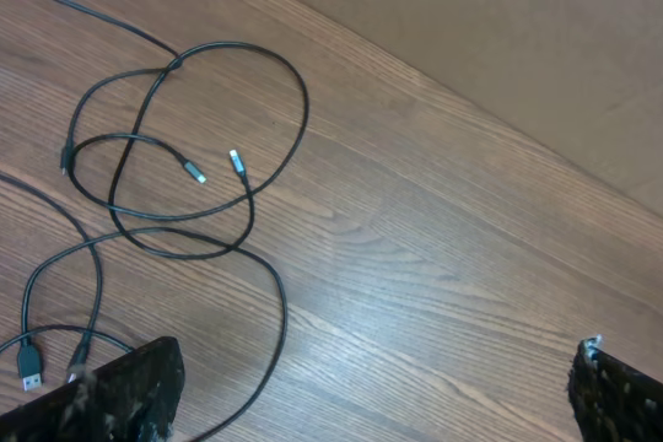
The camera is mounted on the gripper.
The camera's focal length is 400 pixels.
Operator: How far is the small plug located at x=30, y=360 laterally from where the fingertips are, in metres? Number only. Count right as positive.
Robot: -0.336
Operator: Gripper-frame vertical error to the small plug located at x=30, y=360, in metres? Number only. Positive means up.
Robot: -0.212
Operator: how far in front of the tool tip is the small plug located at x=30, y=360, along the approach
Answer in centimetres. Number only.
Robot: 20.9
